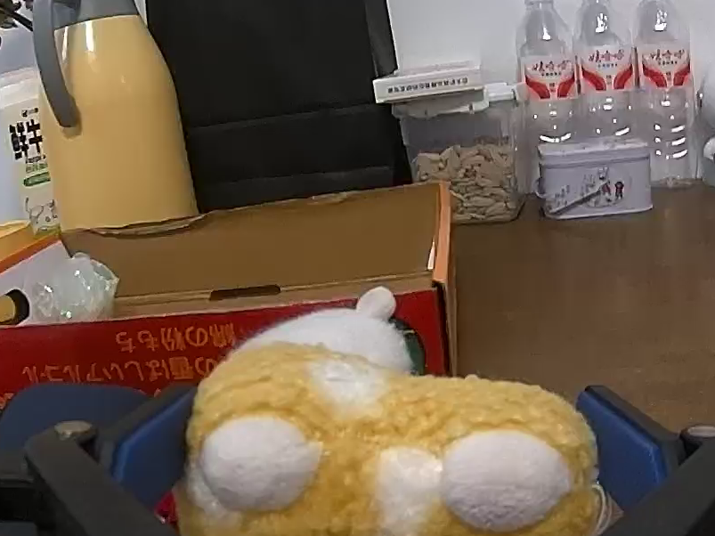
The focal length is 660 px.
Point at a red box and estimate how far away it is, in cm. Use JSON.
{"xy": [203, 283], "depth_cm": 51.2}
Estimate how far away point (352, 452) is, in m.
0.104
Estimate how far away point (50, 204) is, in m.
0.669
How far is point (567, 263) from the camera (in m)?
0.484
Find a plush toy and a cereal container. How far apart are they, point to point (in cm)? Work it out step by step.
Plush toy: at (327, 459), depth ≈ 10.3 cm
Cereal container: at (460, 142), depth ≈ 61.5 cm
Gap in the image plane ≈ 14.6 cm
Depth gap = 61.5 - 10.3 = 51.2 cm
Straight-line distance = sqrt(gap in the image plane^2 + depth gap^2) = sqrt(14.6^2 + 51.2^2) = 53.2 cm
